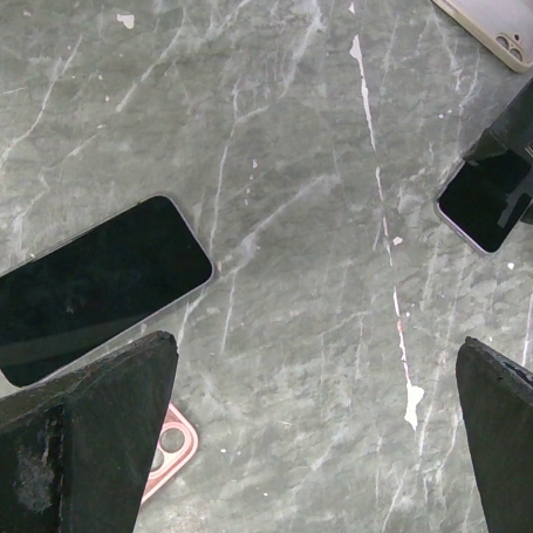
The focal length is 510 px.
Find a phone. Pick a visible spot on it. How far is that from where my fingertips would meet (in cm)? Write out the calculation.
Where the fingertips would meet: at (314, 343), depth ≈ 14.9 cm
Phone: at (45, 313), depth ≈ 32.3 cm
Ahead = object depth - fingertip depth = 32.3 - 14.9 = 17.4 cm
Right of the fingertips ≈ -18.0 cm
Down from the fingertips ≈ 0.1 cm
Distance = √(ahead² + right² + down²) = √(17.4² + (-18.0)² + 0.1²) = 25.0 cm
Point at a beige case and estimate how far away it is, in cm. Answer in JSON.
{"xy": [510, 24], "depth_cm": 47.5}
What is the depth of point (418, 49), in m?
0.441
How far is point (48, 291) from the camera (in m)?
0.326
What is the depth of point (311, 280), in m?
0.388
